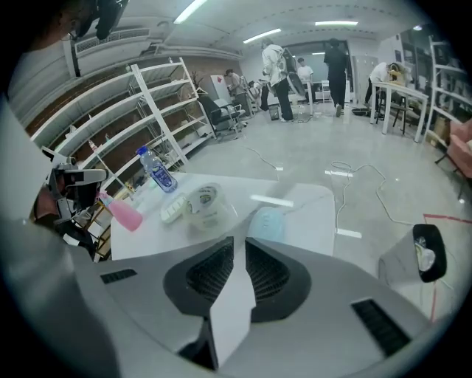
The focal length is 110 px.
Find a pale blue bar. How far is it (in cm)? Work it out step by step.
Pixel: (265, 221)
Endpoints: (251, 220), (284, 225)
Size in pixels = sqrt((284 - 251)^2 + (225 - 220)^2) = 33 px
Physical size ≈ 5.8 cm
Depth = focal length * physical size / size in pixels = 110 * 5.8 / 33 = 19.3 cm
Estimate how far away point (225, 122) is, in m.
2.959
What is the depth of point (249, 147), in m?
1.570
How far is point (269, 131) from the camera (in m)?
1.838
